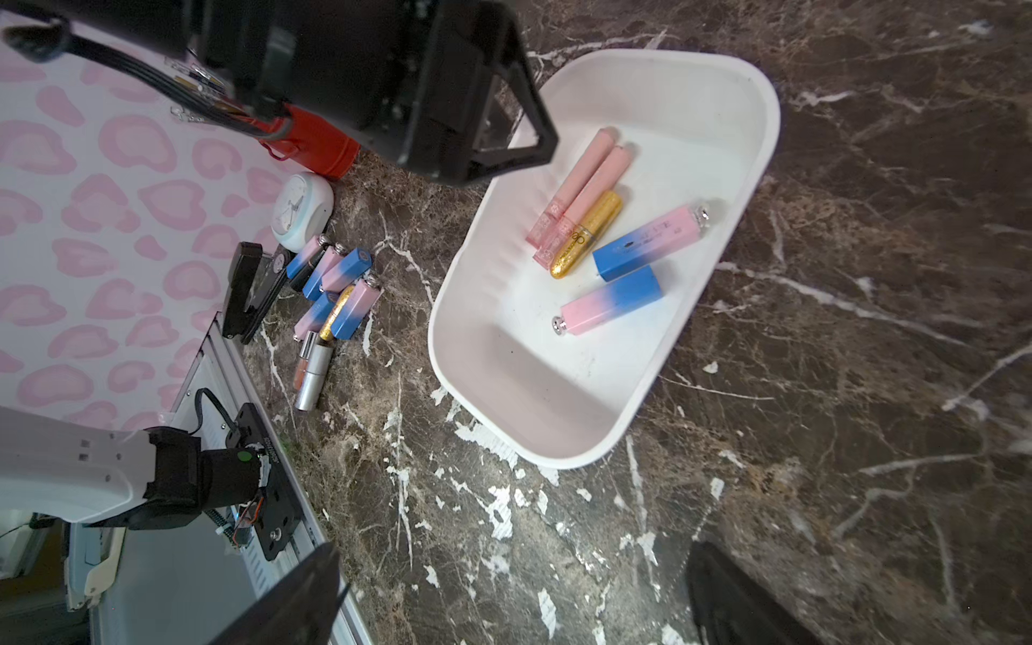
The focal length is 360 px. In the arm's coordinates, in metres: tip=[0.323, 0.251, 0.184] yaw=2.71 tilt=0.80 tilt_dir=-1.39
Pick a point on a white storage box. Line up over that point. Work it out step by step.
White storage box: at (558, 452)
Where the gripper would land: (646, 444)
Gap right in the picture ~ -0.040 m
Gap up in the picture ~ -0.002 m
Picture right, in the arm's axes = (cos(yaw), sin(yaw)) = (cos(2.71), sin(2.71)) = (-0.908, 0.418)
Picture up, in the arm's axes = (-sin(yaw), cos(yaw)) = (-0.418, -0.908)
Move = gap right * picture right + gap up * picture up = -0.040 * (-0.908, 0.418) + (-0.002) * (-0.418, -0.908) = (0.037, -0.015) m
New position = tip + move = (0.323, 0.251) + (0.037, -0.015) = (0.360, 0.236) m
Distance to move = sqrt(0.037**2 + (-0.015)**2) = 0.040 m
Lined up to begin with (within 0.02 m)? 0.040 >= 0.02, so no
